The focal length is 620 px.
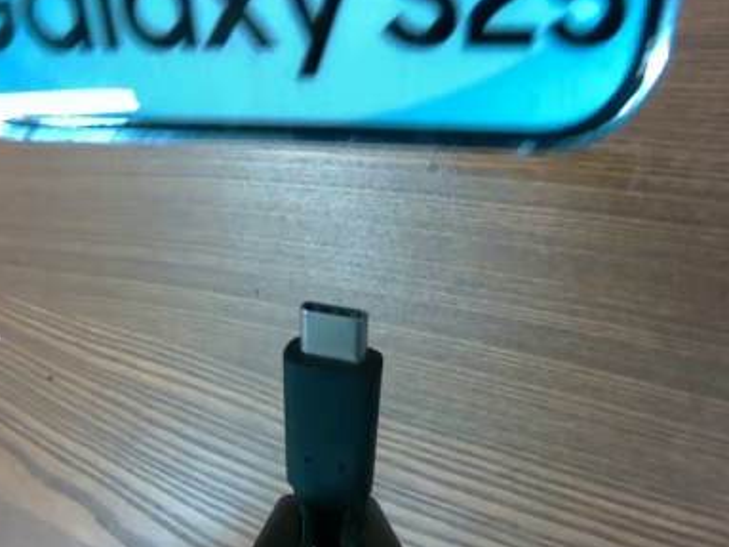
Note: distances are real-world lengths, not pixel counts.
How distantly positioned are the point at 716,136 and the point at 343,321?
0.23 metres

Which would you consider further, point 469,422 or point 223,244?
point 223,244

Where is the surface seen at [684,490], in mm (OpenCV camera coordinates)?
(127, 86, 248)

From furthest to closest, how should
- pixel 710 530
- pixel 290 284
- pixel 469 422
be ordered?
pixel 290 284, pixel 469 422, pixel 710 530

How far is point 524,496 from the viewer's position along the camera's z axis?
0.28 m

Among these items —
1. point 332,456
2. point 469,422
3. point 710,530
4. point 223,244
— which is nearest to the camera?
point 332,456

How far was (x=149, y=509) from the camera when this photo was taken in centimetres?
37.4

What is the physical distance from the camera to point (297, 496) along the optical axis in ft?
0.28

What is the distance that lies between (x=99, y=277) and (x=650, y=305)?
12.79 inches

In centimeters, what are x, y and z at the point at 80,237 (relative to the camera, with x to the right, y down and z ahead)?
(-19.3, -2.5, 41.0)

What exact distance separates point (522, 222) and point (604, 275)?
0.136ft

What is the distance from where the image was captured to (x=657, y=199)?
0.26 m

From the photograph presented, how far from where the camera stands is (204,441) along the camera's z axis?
0.36 m

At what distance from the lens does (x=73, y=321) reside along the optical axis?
1.347ft

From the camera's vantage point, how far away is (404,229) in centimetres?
30.5

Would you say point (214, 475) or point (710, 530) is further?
point (214, 475)

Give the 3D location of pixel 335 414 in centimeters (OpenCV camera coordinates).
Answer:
(-0.4, 1.9, 8.1)

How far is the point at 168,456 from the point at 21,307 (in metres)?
0.17

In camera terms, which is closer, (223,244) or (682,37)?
(682,37)

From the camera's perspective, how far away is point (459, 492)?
0.29m

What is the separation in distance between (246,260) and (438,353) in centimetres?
12.3

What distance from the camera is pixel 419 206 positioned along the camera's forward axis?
11.89 inches

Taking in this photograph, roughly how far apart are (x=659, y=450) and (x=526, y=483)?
5.6cm
